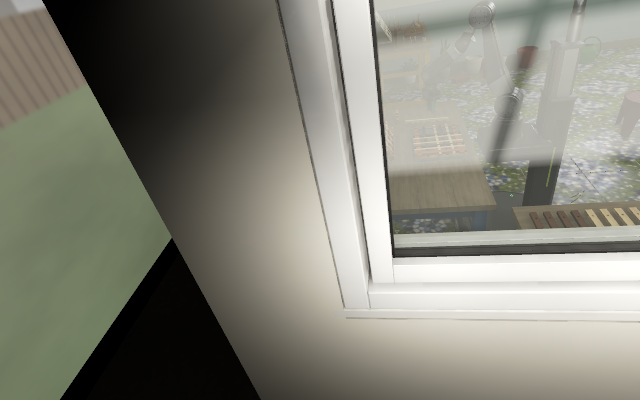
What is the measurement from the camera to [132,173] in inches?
110.56

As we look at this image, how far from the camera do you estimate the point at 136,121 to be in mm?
530

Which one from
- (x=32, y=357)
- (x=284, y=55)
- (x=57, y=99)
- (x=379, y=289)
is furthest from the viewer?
(x=57, y=99)

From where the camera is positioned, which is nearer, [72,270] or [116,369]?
[116,369]

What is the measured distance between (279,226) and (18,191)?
206.6 cm

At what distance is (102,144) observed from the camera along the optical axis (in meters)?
2.541

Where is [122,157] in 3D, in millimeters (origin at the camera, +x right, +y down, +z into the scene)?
(-1471, -317, 2717)

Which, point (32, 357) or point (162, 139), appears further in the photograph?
point (32, 357)

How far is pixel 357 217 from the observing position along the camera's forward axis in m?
0.606

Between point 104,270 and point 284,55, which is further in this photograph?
point 104,270

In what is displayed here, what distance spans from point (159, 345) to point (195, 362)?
30.2cm

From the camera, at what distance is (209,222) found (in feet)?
2.069

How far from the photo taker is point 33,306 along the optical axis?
2.009m

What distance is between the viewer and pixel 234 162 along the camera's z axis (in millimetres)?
548

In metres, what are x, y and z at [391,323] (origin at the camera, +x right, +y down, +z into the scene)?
(0.142, 0.245, 0.724)

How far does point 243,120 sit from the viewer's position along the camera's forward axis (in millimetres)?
504

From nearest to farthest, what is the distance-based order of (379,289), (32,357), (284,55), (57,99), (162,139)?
1. (284,55)
2. (162,139)
3. (379,289)
4. (32,357)
5. (57,99)

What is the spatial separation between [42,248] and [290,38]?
2307mm

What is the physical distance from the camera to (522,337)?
2.269 ft

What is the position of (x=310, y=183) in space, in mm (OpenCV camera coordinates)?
(-14, -25, 551)

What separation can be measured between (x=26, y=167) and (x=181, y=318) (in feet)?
4.056

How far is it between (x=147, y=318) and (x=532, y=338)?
2351mm

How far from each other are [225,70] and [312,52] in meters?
0.116
